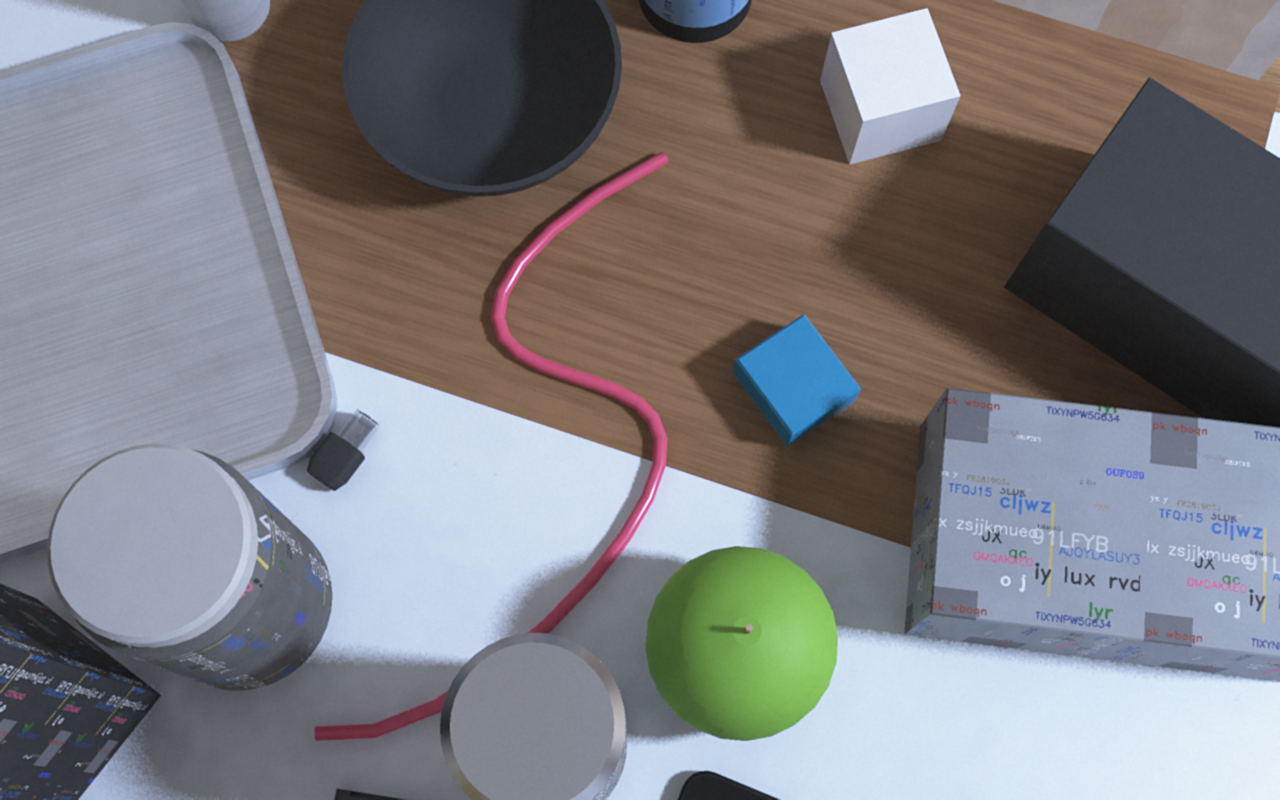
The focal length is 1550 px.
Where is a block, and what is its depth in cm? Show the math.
Location: (888, 86)
Edges: (872, 22), (906, 149)
Apparent size = √((906 - 872)² + (149 - 22)²) = 131 px
True size ≈ 6.3 cm
Distance from the camera = focal length × true size / apparent size = 1550 × 6.3 / 131 = 74.5 cm
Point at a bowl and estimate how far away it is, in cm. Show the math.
Location: (481, 87)
Edges: (346, 98), (615, 98)
Apparent size = 615 - 346 = 269 px
True size ≈ 12.2 cm
Distance from the camera = focal length × true size / apparent size = 1550 × 12.2 / 269 = 70.3 cm
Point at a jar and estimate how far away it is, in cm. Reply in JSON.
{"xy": [188, 568], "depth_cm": 53.9}
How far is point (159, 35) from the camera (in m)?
0.745
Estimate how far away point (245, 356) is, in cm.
70.9
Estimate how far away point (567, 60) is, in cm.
74.3
